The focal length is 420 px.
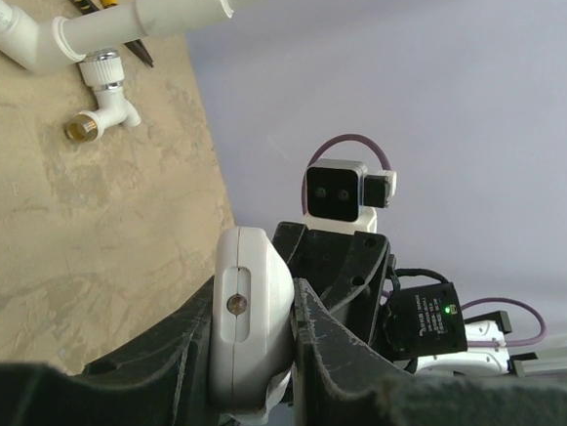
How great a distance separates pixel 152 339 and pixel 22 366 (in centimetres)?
5.6

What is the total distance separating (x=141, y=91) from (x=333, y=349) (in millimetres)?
497

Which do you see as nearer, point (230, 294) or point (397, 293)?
point (230, 294)

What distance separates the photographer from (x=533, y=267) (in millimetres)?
763

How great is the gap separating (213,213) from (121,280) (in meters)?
0.268

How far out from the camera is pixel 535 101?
674mm

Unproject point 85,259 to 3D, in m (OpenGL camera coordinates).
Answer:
(-0.173, -0.040, -0.363)

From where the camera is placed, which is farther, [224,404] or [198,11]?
[198,11]

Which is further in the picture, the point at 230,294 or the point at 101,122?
the point at 101,122

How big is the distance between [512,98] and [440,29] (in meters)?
0.162

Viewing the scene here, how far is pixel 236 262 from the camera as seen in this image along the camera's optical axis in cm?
10.9

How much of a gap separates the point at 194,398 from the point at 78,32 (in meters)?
0.314

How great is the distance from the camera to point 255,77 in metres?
0.726

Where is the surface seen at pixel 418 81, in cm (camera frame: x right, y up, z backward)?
(22.0, 21.5, -68.7)

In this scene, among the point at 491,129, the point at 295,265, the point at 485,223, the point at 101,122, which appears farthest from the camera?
the point at 485,223

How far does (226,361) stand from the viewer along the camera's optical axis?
0.322 ft

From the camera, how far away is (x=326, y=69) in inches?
27.72

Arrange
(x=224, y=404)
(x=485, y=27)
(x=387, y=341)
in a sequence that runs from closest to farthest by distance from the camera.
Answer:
(x=224, y=404)
(x=387, y=341)
(x=485, y=27)

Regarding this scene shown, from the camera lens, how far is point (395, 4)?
65.7cm

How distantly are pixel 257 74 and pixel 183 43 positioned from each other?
131mm

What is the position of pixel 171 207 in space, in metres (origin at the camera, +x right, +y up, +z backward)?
(-0.142, 0.007, -0.530)

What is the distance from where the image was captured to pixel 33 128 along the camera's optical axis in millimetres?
333

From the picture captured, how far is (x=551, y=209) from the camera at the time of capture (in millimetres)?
726
